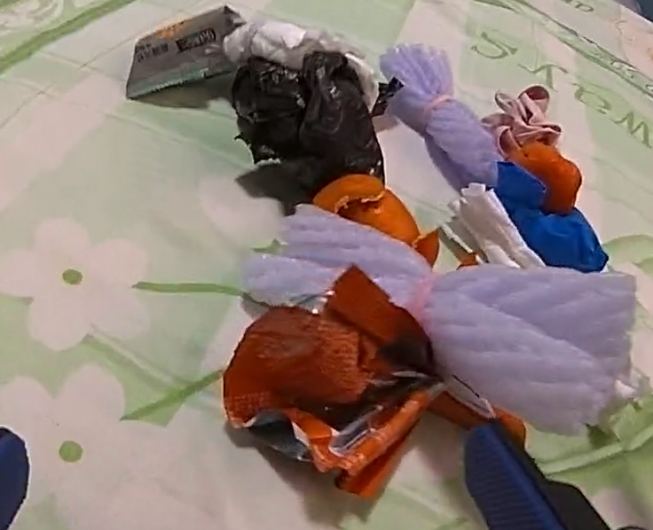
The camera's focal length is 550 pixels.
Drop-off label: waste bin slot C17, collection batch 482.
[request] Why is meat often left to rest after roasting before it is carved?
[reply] Resting helps the meat keep more of its juices when it is cut.
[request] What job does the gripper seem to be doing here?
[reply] Clearing up rubbish
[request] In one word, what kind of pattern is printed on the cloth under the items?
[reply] Floral
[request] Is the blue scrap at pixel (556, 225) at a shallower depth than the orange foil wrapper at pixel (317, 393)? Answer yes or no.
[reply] no
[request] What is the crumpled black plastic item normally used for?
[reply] Carrying or holding things
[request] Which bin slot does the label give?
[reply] Slot C17
